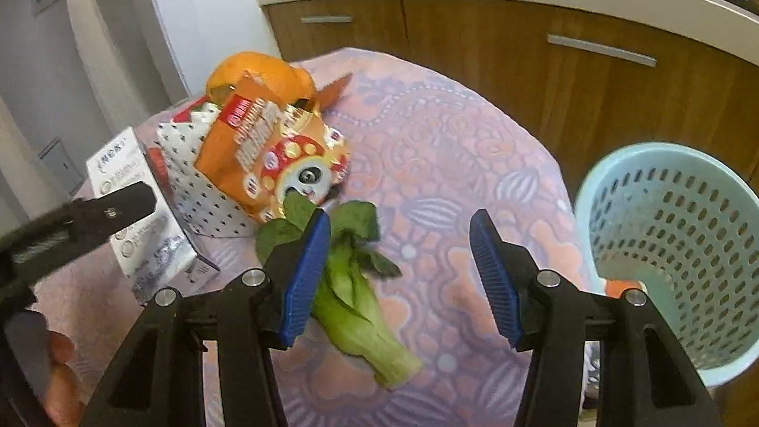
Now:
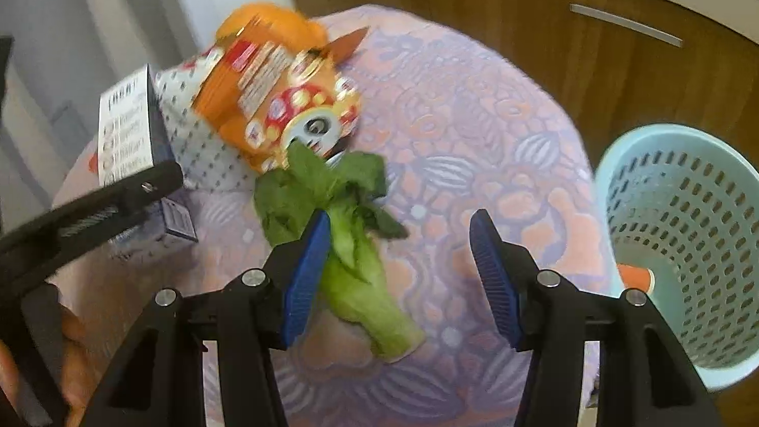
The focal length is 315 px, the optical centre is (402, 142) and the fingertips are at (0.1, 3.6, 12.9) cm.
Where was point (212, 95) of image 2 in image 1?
[211, 150]
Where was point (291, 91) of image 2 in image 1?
[284, 142]
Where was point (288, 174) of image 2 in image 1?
[287, 223]
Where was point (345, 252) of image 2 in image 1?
[344, 293]
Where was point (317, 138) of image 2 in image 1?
[310, 187]
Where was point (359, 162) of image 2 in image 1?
[353, 209]
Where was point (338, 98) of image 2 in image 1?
[328, 148]
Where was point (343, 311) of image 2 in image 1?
[346, 346]
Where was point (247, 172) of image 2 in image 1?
[245, 220]
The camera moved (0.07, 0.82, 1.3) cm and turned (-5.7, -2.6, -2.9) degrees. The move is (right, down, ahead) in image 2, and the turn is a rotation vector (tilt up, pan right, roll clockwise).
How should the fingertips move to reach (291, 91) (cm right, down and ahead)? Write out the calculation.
Match in image 1: (284, 142)
Lens distortion: too large to triangulate
Estimated depth ≈ 17.7 cm
Right of the camera ≈ -6.6 cm
Down from the camera ≈ -3.1 cm
From the fingertips = (right, down, depth) - fingertips = (-6.6, -3.1, 17.7) - (0.1, 3.6, 12.9) = (-6.7, -6.7, 4.8) cm
Between the fingers? no
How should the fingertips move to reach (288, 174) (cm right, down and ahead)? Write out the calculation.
Match in image 1: (287, 223)
Lens distortion: too large to triangulate
Estimated depth ≈ 14.4 cm
Right of the camera ≈ -5.5 cm
Down from the camera ≈ 1.5 cm
From the fingertips = (right, down, depth) - fingertips = (-5.5, 1.5, 14.4) - (0.1, 3.6, 12.9) = (-5.6, -2.1, 1.5) cm
Between the fingers? no
